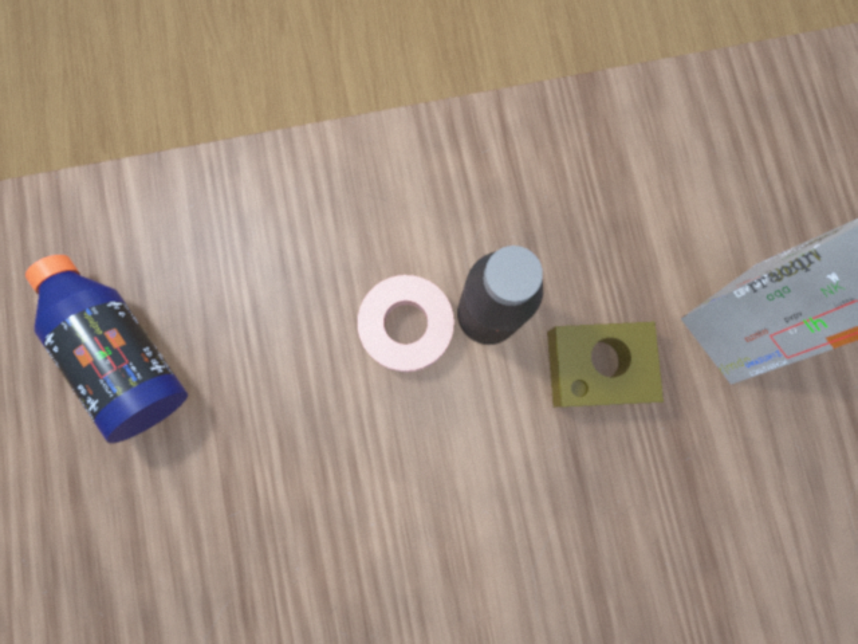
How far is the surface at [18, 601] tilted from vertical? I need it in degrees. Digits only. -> 90
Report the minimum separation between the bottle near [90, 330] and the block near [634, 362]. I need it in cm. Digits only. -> 25.5
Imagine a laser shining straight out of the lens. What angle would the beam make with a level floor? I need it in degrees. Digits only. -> 81
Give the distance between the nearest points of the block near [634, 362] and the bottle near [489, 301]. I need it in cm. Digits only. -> 2.2
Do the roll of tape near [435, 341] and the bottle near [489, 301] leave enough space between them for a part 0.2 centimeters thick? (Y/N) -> Y
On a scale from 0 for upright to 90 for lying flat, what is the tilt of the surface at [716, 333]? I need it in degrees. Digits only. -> 23
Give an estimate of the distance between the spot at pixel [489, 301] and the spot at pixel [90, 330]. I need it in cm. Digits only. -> 25.8
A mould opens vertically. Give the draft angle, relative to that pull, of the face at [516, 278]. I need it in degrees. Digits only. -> 90
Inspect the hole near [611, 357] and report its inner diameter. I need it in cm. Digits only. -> 2.8
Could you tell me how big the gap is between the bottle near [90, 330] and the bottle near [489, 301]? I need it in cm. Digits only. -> 19.5
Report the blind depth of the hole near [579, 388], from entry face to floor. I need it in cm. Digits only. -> 0.7
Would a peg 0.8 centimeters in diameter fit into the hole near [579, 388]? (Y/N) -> Y
